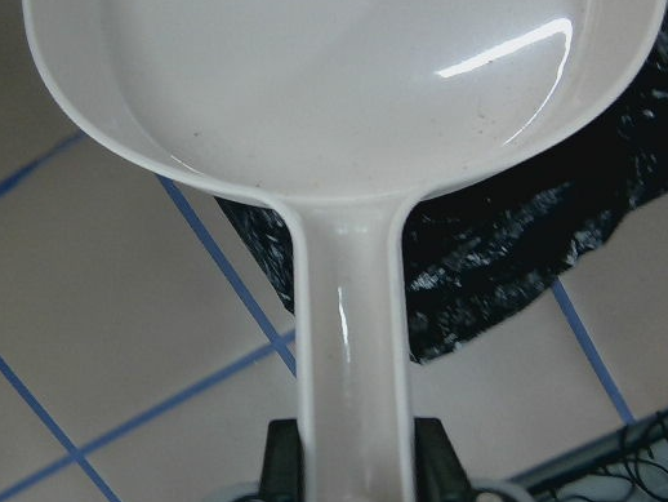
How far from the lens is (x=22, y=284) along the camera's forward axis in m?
0.523

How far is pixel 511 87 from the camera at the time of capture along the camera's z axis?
23.2 cm

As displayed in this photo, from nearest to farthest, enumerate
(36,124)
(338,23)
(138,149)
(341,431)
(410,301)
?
(341,431) < (138,149) < (338,23) < (410,301) < (36,124)

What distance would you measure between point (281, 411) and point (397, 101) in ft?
1.230

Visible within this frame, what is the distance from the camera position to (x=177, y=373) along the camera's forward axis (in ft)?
1.775

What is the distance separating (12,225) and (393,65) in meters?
0.410

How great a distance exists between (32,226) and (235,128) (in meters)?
0.354

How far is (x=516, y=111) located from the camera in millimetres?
229

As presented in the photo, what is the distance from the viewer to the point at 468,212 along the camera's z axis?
15.57 inches

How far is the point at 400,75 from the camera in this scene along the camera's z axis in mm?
239

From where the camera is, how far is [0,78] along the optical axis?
0.482 metres

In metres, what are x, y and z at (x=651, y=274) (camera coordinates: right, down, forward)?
(0.259, 0.019, 0.500)

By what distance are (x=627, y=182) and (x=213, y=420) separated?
392 millimetres

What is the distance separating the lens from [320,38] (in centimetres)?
24.3

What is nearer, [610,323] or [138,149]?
[138,149]

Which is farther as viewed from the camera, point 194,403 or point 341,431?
point 194,403

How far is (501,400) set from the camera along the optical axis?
1.752 feet

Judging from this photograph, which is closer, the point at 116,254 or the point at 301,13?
the point at 301,13

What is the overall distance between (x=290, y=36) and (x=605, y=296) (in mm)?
379

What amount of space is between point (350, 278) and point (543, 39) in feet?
0.445

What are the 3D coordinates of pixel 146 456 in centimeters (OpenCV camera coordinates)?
(-17.7, 19.4, 56.3)

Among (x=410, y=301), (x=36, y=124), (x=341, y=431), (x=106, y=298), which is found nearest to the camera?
(x=341, y=431)

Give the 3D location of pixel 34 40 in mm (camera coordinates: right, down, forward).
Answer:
(-100, -70, 195)
